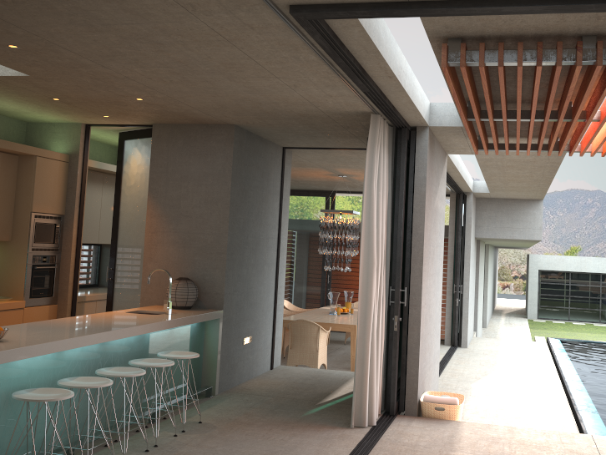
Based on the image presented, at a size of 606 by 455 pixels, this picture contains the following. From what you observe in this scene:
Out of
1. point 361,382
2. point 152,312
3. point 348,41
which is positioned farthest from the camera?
point 152,312

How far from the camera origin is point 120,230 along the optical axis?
360 inches

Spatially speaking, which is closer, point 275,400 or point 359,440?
point 359,440

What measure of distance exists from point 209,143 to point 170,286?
5.76 ft

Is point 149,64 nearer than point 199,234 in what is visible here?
Yes

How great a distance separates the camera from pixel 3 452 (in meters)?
5.06

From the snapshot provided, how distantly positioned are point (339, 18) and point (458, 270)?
11945 mm

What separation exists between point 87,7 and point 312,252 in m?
13.2

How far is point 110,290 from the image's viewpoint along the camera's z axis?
30.2 ft

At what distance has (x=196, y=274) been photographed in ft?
27.1

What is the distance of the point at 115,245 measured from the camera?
30.1 ft

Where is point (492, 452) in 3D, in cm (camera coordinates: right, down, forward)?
(161, 190, 628)

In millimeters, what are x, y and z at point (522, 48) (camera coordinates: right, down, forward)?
(1296, -1052, 4246)

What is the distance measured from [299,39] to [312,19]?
58 centimetres

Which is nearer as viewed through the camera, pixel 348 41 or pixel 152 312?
pixel 348 41

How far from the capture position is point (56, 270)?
28.4 feet

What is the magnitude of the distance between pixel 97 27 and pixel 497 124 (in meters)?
4.19

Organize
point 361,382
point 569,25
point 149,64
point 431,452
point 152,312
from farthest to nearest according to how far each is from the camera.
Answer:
1. point 152,312
2. point 361,382
3. point 431,452
4. point 149,64
5. point 569,25

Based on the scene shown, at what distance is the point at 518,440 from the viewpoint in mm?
6740

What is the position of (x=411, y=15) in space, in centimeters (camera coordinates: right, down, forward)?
(58, -114, 388)

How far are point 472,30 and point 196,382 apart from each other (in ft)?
16.8

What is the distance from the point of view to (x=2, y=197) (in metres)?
8.05

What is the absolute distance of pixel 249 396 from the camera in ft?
26.6
